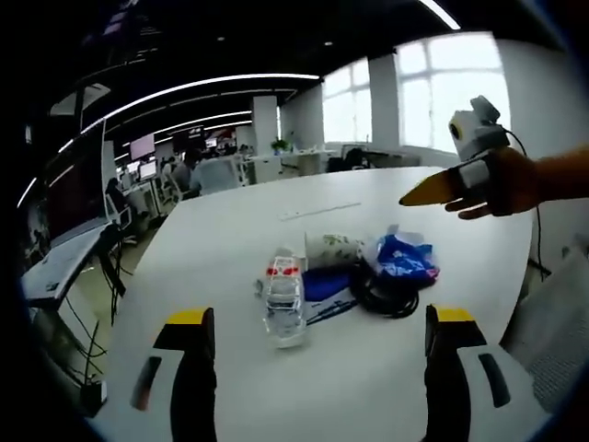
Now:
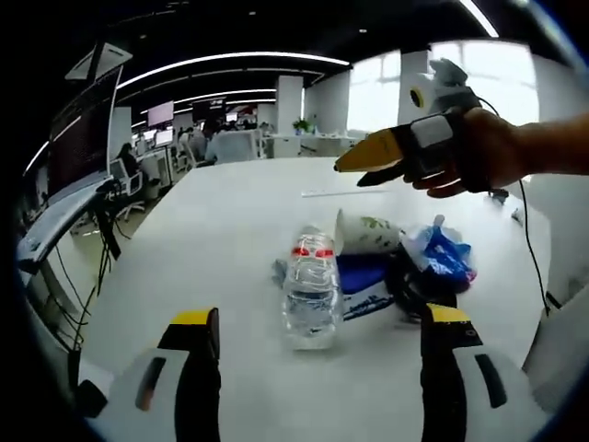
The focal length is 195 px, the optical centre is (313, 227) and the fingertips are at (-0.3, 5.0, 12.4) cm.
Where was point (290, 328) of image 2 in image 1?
[269, 331]
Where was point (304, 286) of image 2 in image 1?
[276, 298]
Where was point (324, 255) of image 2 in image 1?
[292, 272]
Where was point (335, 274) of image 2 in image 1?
[300, 287]
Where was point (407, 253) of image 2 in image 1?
[366, 262]
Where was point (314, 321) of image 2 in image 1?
[287, 325]
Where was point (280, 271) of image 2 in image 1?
[260, 288]
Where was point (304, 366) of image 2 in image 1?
[282, 359]
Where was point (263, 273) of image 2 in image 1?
[247, 291]
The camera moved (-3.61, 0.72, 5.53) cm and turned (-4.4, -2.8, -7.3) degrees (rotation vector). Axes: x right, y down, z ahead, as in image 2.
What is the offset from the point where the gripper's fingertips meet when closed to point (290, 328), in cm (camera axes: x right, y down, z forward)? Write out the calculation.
In image 1: (269, 331)
Lens distortion: too large to triangulate
Depth ≈ 18.6 cm
Right of the camera ≈ -2.4 cm
Down from the camera ≈ 10.7 cm
From the fingertips = (right, down, depth) − fingertips = (-2.4, 10.7, 18.6) − (-0.3, 5.0, 12.4) = (-2.1, 5.7, 6.2) cm
Between the fingers? no
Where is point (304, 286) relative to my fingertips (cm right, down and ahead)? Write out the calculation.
In image 1: (276, 298)
Lens distortion: too large to triangulate
Depth ≈ 17.9 cm
Right of the camera ≈ -0.9 cm
Down from the camera ≈ 5.6 cm
From the fingertips = (right, down, depth) − fingertips = (-0.9, 5.6, 17.9) − (-0.3, 5.0, 12.4) = (-0.6, 0.6, 5.5) cm
Between the fingers? no
